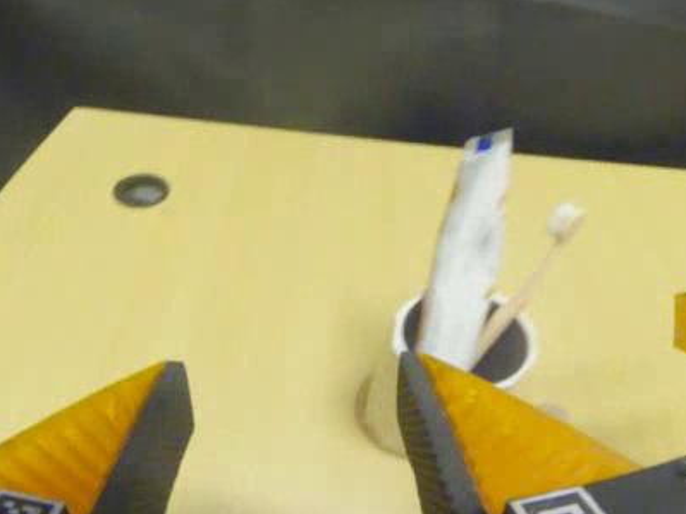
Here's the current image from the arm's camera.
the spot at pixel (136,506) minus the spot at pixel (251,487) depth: -22.3 centimetres.
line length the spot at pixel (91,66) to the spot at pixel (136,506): 78.3 centimetres.
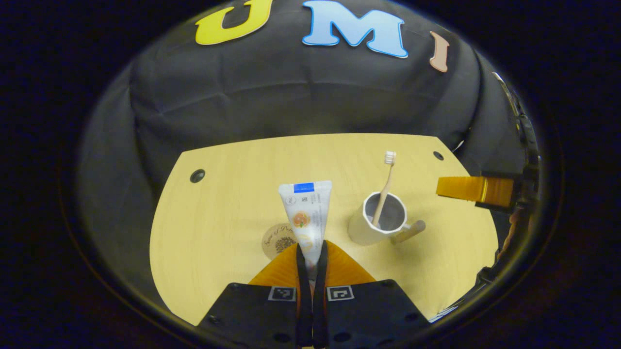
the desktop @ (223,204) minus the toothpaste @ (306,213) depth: 21.4 centimetres.
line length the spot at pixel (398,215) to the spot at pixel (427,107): 72.4 centimetres.
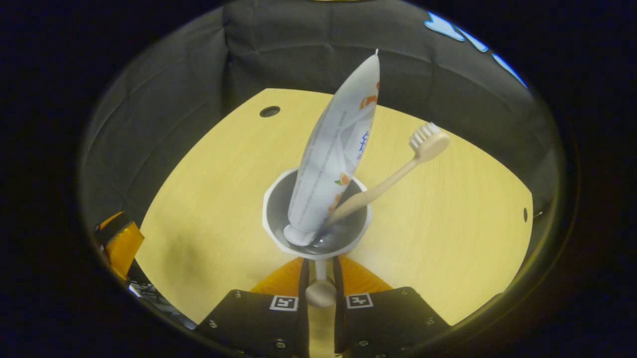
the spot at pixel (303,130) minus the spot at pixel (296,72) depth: -11.5 centimetres.
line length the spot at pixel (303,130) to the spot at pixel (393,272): 31.8 centimetres.
